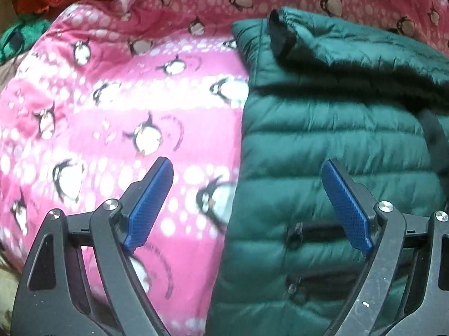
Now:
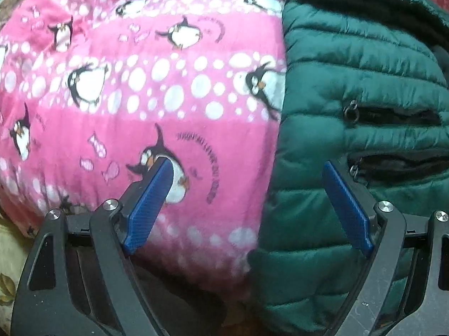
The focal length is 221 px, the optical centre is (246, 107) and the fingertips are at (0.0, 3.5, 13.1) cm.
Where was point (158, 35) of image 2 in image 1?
[125, 136]
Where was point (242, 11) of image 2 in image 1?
[204, 107]
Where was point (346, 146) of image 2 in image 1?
[285, 268]
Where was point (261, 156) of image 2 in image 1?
[209, 269]
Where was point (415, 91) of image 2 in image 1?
[384, 191]
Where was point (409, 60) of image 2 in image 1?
[384, 151]
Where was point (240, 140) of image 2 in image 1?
[190, 255]
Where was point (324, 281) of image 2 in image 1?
out of view
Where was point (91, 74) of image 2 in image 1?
[71, 170]
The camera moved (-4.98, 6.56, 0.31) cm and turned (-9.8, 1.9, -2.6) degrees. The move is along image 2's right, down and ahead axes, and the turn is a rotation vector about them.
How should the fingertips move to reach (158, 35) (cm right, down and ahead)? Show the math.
Match in image 1: (125, 136)
Lens distortion: too large to triangulate
Estimated depth ≈ 21.4 cm
Right of the camera ≈ -9.4 cm
Down from the camera ≈ -7.7 cm
Offset = (right, down, depth) − fingertips = (-9.4, -7.7, 21.4) − (0.0, 3.5, 13.1) = (-9.4, -11.2, 8.3) cm
Would the fingertips close on that exact spot? no
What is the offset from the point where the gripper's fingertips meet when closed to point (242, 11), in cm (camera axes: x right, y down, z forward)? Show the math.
Match in image 1: (204, 107)
Lens distortion: too large to triangulate
Estimated depth ≈ 24.2 cm
Right of the camera ≈ -0.5 cm
Down from the camera ≈ -11.2 cm
Offset = (right, down, depth) − fingertips = (-0.5, -11.2, 24.2) − (0.0, 3.5, 13.1) = (-0.5, -14.7, 11.1) cm
Would the fingertips close on that exact spot? no
